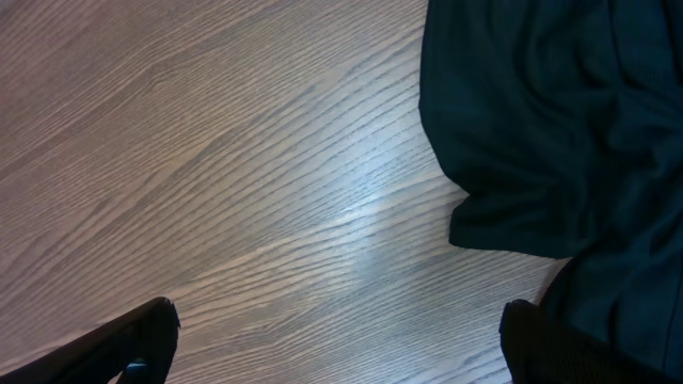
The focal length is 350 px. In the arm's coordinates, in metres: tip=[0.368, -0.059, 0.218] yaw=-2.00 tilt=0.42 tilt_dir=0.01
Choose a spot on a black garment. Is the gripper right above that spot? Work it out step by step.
Black garment: pixel (551, 100)
Going straight down, the gripper lands at: (386, 217)
Offset right in the image ≈ 0.127 m
Offset up in the image ≈ 0.098 m
Image right, in the arm's axes = (cos(yaw), sin(yaw)) = (cos(-2.00), sin(-2.00)) = (-0.416, -0.909)
Image up, in the arm's axes = (-sin(yaw), cos(yaw)) = (0.909, -0.416)
Move = offset right × image right + offset up × image up = 0.127 × (-0.416, -0.909) + 0.098 × (0.909, -0.416) = (0.036, -0.156) m
Goal = tip + move = (0.368, -0.059) + (0.036, -0.156) = (0.404, -0.215) m
Distance to move = √(0.036² + (-0.156)²) = 0.160 m
Lined up (within 0.02 m)? 0.160 ≥ 0.02, so no
